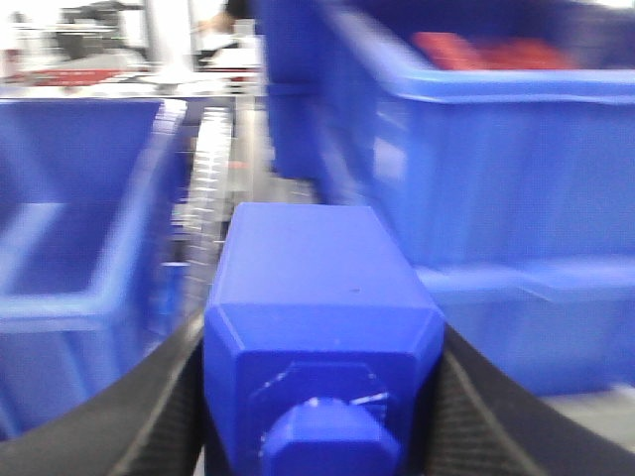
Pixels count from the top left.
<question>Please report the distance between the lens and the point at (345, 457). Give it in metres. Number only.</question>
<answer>0.078</answer>
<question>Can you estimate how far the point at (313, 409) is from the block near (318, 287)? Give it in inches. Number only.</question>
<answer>0.9</answer>
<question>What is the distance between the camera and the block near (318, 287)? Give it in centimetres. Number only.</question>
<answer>9.8</answer>
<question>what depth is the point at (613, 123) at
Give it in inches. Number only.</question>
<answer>13.6</answer>
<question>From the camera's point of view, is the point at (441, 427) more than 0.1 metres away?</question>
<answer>No.</answer>
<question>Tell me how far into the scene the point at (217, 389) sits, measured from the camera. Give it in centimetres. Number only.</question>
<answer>8.9</answer>
